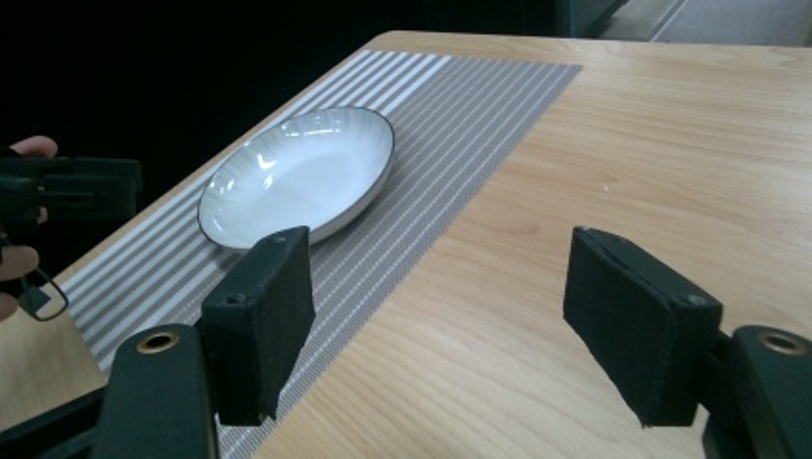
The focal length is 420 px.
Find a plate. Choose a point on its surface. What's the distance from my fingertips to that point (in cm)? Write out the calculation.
Where the fingertips would meet: at (438, 253), depth ≈ 11.2 cm
Plate: at (299, 176), depth ≈ 39.6 cm
Forward = object depth - fingertip depth = 39.6 - 11.2 = 28.4 cm
Right of the fingertips ≈ -10.9 cm
Down from the fingertips ≈ -5.6 cm
Total distance = sqrt(forward^2 + right^2 + down^2) = sqrt(28.4^2 + (-10.9)^2 + (-5.6)^2) = 30.9 cm
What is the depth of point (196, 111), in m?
0.837
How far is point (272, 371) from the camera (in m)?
0.076
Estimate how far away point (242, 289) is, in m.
0.073
